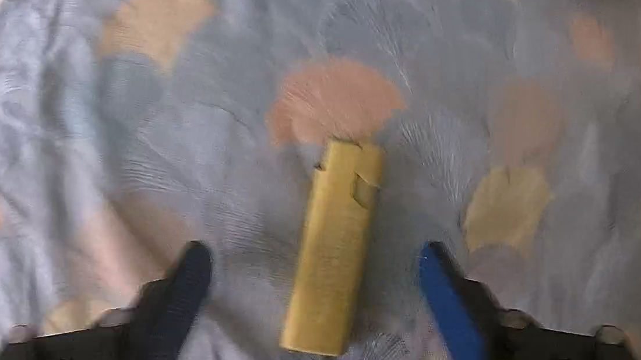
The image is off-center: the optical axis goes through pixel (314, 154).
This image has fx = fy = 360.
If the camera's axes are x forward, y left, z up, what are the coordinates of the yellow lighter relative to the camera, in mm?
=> (124, -12, -9)
